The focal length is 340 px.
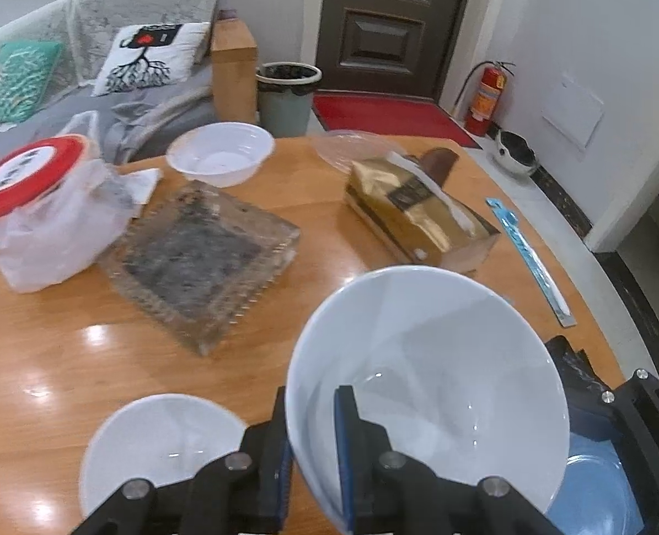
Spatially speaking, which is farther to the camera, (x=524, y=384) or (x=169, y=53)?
(x=169, y=53)

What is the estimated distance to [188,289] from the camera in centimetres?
30.1

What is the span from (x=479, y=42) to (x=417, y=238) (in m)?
1.93

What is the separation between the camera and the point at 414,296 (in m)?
0.14

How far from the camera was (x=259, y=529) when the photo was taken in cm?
6.1

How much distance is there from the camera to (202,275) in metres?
0.32

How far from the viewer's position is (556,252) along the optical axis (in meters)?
1.21

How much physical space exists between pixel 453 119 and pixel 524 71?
1.933 feet

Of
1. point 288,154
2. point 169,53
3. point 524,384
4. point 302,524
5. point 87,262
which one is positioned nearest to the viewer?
point 524,384

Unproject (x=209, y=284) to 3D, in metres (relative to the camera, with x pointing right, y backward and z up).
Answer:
(-0.114, -0.309, -0.014)

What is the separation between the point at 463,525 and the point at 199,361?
252mm

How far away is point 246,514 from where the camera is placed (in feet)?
0.20

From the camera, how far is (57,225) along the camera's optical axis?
23.6 cm

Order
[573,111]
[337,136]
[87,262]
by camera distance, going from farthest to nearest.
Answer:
[573,111], [337,136], [87,262]

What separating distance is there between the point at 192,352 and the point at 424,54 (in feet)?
7.11

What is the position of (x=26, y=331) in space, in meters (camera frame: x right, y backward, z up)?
(-0.324, -0.248, -0.057)

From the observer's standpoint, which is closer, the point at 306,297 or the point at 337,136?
the point at 306,297

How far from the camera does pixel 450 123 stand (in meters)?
1.82

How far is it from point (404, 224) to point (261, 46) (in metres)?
1.47

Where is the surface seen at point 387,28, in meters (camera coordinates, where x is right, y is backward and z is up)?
(0.342, -1.573, 1.394)

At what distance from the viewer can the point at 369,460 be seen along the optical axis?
0.08 m

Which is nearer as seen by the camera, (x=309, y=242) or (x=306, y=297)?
(x=306, y=297)

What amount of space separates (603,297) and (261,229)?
57.23 inches
